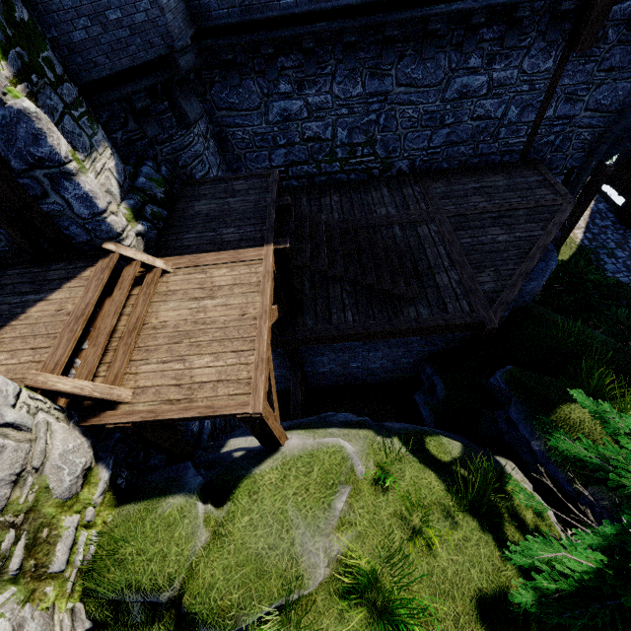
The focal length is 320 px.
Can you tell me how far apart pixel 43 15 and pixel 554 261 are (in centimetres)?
1114

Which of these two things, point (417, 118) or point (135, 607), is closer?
point (135, 607)

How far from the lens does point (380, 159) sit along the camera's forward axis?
1020 centimetres

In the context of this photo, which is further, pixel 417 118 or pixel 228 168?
pixel 228 168

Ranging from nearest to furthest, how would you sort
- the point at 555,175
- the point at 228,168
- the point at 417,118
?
the point at 417,118 < the point at 228,168 < the point at 555,175

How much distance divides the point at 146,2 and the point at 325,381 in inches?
369

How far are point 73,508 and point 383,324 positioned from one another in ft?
19.2

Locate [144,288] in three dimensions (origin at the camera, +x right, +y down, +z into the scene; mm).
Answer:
(-2954, -468, 5449)

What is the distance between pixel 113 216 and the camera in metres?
5.36

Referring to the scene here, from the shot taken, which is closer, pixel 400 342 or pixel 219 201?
pixel 219 201

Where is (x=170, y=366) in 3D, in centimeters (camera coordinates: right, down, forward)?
(-211, 74, 459)

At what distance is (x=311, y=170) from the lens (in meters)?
10.4

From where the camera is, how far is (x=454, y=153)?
33.2 feet

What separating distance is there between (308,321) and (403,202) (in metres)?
5.20

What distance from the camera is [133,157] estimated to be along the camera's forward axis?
688cm

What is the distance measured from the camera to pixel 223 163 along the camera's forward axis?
9922 millimetres

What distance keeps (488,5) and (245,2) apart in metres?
5.43

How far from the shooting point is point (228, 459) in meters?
4.89

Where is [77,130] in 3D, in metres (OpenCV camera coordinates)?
(-3.81, -2.96, 5.05)

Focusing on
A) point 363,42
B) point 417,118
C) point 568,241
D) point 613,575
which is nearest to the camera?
point 613,575

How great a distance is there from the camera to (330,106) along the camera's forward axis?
29.4 ft

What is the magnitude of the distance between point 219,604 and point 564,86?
44.4 feet

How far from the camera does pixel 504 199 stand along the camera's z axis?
928 cm
